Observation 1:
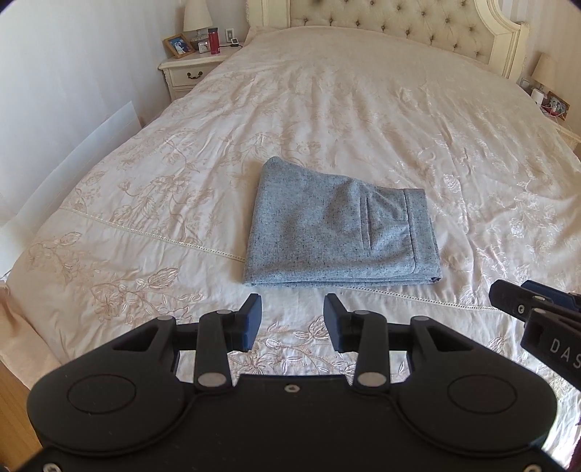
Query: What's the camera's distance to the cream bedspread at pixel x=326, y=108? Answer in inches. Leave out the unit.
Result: 28.9
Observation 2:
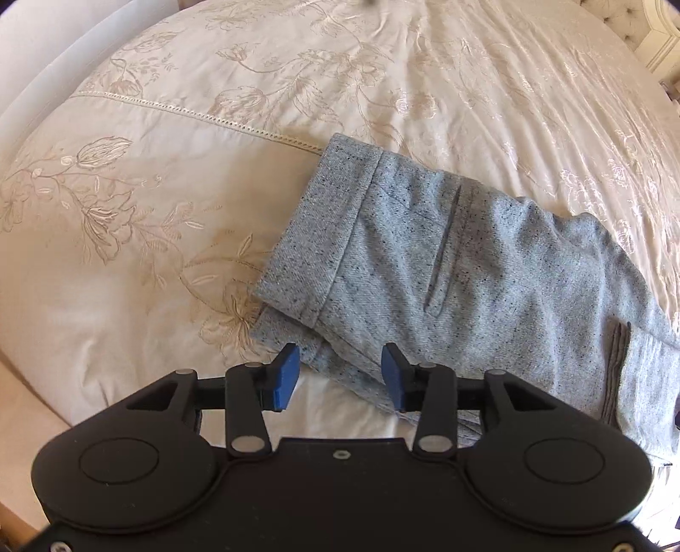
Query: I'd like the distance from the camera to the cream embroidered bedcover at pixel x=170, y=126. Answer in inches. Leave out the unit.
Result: 9.2
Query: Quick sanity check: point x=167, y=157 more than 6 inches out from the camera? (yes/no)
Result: Yes
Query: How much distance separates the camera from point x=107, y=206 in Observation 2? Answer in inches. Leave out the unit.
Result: 7.7
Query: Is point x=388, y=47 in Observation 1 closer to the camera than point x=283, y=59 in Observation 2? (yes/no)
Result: No
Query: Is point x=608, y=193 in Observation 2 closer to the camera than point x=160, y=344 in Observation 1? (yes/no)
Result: No
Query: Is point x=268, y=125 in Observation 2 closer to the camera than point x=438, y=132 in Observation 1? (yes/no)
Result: Yes
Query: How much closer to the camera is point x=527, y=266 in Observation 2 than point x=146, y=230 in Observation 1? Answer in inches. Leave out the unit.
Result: 8.7
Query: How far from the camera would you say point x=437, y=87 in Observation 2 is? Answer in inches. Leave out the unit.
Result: 12.3
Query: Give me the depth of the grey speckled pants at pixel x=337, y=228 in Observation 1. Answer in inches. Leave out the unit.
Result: 16.7
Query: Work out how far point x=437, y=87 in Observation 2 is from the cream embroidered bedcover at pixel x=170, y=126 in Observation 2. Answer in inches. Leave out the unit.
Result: 11.5
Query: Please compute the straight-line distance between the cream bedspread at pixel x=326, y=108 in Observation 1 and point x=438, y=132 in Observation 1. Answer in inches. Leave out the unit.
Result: 13.4
